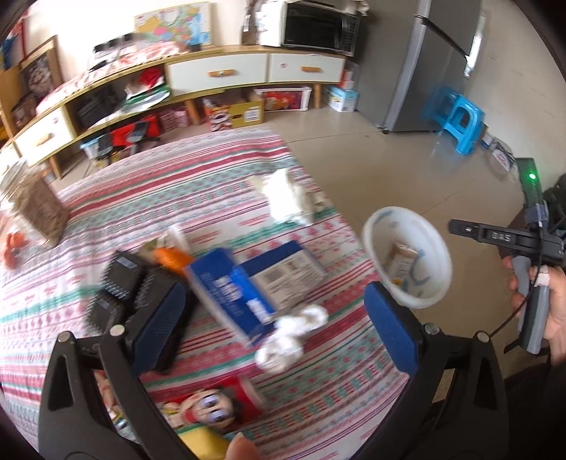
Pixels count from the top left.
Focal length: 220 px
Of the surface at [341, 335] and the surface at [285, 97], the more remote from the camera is the surface at [285, 97].
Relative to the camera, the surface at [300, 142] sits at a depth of 99cm.
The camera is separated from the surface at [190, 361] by 18cm.
